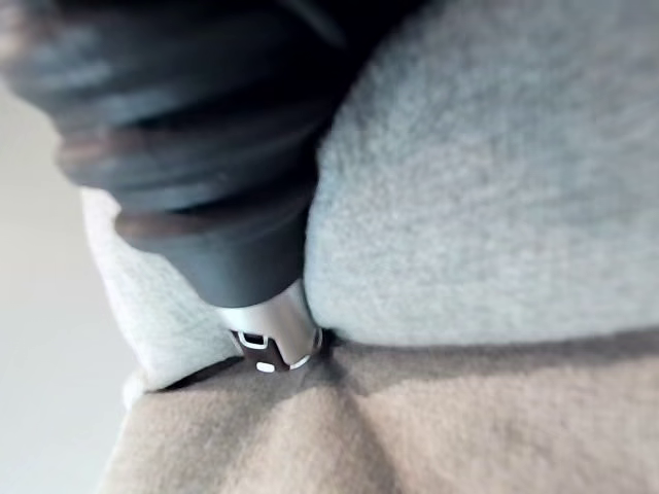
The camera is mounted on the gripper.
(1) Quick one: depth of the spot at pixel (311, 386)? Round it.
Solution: 8 centimeters
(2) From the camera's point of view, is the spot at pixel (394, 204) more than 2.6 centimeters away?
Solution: Yes
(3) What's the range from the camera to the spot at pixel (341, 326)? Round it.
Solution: 8 centimeters
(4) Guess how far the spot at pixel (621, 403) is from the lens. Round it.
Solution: 5 centimeters
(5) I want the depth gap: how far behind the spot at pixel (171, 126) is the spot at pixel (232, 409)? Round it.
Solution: 2 centimeters
